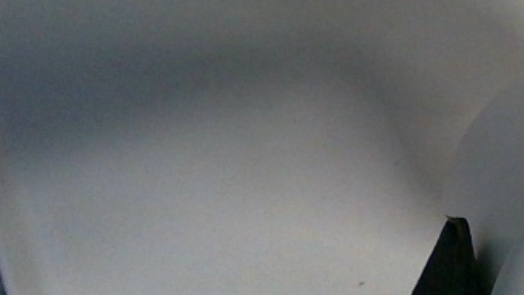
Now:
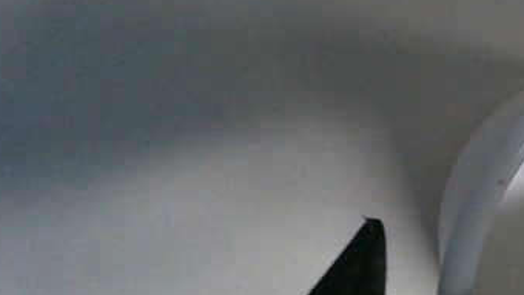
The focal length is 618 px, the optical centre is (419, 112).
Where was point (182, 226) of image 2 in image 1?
[183, 144]
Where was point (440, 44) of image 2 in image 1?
out of view
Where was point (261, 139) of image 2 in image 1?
[244, 74]
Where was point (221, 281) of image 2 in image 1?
[215, 187]
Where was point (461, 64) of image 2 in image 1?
[401, 9]
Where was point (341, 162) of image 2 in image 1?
[308, 89]
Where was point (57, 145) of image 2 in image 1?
[82, 85]
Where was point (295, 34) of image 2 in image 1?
out of view
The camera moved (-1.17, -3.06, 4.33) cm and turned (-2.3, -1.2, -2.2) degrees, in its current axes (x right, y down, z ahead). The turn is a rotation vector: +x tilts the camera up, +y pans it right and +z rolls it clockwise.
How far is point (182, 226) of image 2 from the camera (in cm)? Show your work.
In image 1: (183, 144)
Lens distortion: small
Without the rotation = (183, 144) rotated by (2.3, 1.2, 2.2) degrees = (197, 110)
Shift in y = 110 − 226 = -116 px
Pixels from centre = 110 − 112 = -2 px
Depth = (focal length × move down − pixels from centre × move ahead) / shift = (618 × (-3.06) − (-2) × 4.33) / (-116) = (-1891.08 − (-8.66)) / (-116) = -1882.42 / (-116) = 16.2 cm
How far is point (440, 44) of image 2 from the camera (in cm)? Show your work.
In image 1: out of view, so can't triangulate
Depth ≈ 16.4 cm
